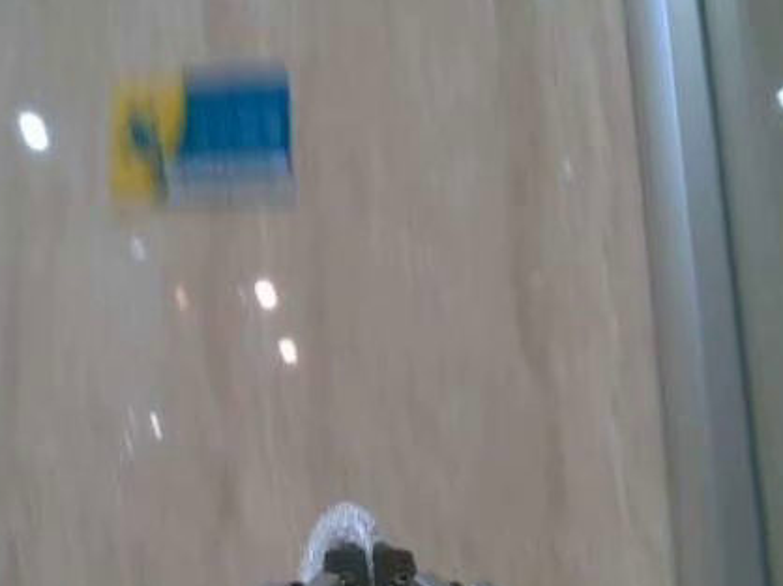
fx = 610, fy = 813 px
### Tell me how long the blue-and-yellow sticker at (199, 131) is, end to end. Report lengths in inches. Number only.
4.5

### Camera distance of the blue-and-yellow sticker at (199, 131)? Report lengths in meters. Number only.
0.387

